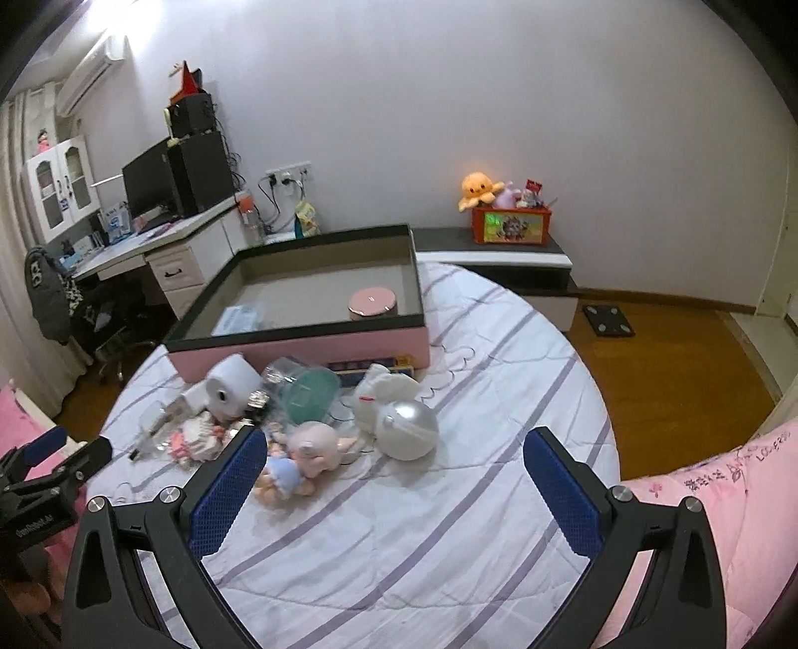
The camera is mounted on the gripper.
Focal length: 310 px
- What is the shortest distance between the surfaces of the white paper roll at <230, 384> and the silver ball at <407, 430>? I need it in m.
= 0.11
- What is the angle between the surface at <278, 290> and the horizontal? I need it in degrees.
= 1
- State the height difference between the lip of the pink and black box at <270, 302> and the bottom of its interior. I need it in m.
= 0.05
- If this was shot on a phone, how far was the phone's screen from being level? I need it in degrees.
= 53
